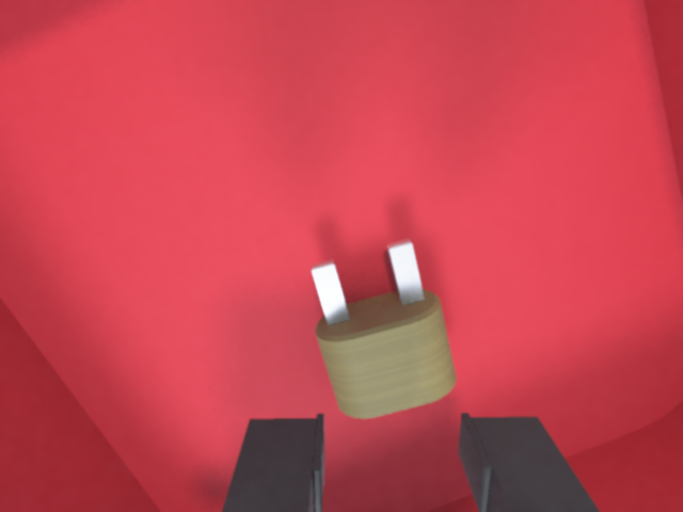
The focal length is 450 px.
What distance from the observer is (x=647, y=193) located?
136 millimetres

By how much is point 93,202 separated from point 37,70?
35 millimetres

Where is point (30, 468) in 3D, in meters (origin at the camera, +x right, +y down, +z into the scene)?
(-0.083, 0.057, 0.120)

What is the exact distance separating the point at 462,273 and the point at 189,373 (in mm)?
93

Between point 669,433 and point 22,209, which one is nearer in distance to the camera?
point 22,209

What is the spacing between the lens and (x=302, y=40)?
0.12m

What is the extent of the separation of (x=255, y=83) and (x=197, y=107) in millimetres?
17

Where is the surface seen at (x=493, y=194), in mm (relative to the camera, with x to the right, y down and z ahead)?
(45, -18, 133)

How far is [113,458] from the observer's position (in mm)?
150

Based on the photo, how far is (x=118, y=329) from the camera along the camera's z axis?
0.14 m

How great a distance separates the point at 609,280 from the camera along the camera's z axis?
144mm

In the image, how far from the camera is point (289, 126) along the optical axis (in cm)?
12.4

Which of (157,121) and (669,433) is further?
(669,433)

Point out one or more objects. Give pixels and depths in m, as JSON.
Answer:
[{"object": "charger", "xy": [384, 341], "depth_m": 0.121}, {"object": "bin", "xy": [340, 157], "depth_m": 0.127}]

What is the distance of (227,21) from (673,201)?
13.9 cm

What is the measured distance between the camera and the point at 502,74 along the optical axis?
4.84 inches

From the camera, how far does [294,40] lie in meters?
0.12
